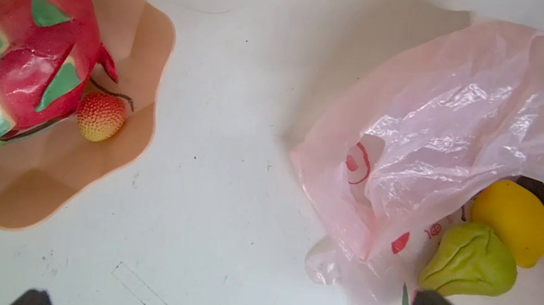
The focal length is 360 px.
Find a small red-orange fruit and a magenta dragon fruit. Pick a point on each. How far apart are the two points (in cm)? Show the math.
Small red-orange fruit: pixel (103, 117), depth ≈ 29.2 cm
Magenta dragon fruit: pixel (29, 49), depth ≈ 25.0 cm
Difference in the image plane ≈ 5.7 cm
Depth difference = 29.2 - 25.0 = 4.2 cm
Straight-line distance = sqrt(difference in the image plane^2 + depth difference^2) = sqrt(5.7^2 + 4.2^2) = 7.1 cm
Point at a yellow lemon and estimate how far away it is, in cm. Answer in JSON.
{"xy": [513, 223], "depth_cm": 39.5}
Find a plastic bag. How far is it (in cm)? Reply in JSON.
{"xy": [505, 128], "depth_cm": 28.9}
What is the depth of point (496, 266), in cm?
35.2
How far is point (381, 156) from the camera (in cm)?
32.4
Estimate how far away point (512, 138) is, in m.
0.287
